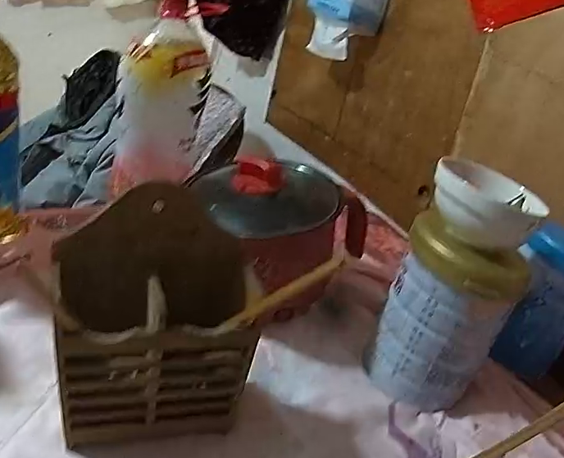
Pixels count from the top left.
Which is further off, the surface at column 39, row 188 or the surface at column 111, row 278?
=> The surface at column 39, row 188, I'd say.
Report the depth value at the surface at column 339, row 192. Measure in centimeters.
=> Around 54.0 cm.
Depth ordering question: the surface at column 291, row 330 in front of the surface at column 385, row 51 relative to the camera? Return a boolean.
=> True
Checking: how far is the surface at column 112, row 96 from my camera right now? Measure in centimeters.
=> About 114.1 cm from the camera.
depth of the surface at column 561, row 442
Measure in centimeters.
=> About 47.6 cm from the camera.
